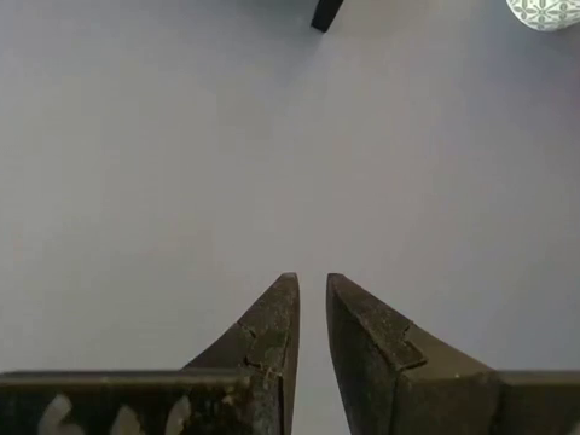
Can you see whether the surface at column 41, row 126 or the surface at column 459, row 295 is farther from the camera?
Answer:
The surface at column 459, row 295.
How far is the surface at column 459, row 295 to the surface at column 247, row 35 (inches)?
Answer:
About 8.2 inches.
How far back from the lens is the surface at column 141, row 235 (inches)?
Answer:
About 8.4 inches.
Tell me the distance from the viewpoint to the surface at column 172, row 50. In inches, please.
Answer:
About 8.8 inches.
